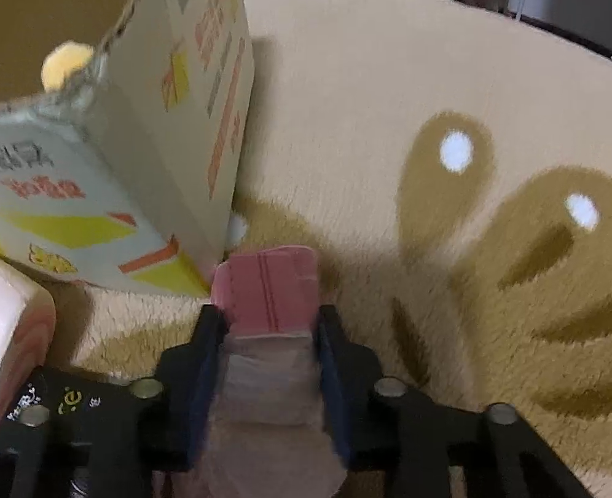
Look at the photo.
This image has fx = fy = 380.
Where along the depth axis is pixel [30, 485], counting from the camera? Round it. Approx. 4 centimetres
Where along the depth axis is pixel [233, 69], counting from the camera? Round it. Approx. 15 centimetres
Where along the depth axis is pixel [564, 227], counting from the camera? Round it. Approx. 15 centimetres
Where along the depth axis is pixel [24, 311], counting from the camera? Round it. Approx. 11 centimetres
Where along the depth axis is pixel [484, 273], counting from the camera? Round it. Approx. 15 centimetres
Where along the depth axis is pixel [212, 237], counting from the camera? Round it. Approx. 14 centimetres
